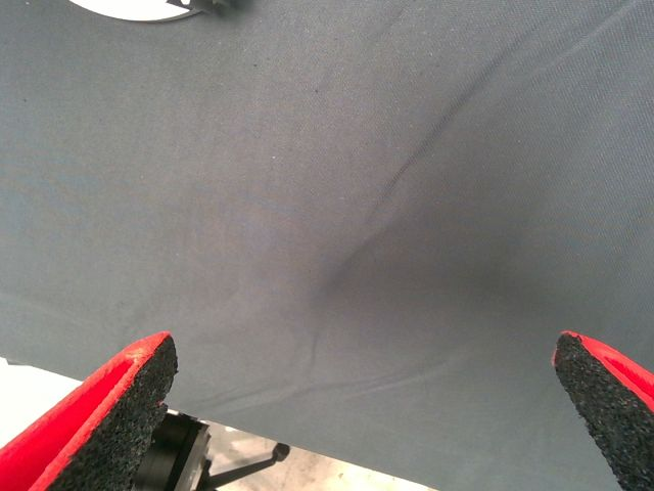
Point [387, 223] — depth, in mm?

about 207 millimeters

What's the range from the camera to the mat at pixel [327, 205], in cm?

about 20.5 centimeters

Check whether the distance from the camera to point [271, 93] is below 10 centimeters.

no

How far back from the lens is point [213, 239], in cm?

about 21.7 centimeters

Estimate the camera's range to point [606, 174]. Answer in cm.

about 19.0 centimeters

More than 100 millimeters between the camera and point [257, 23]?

yes

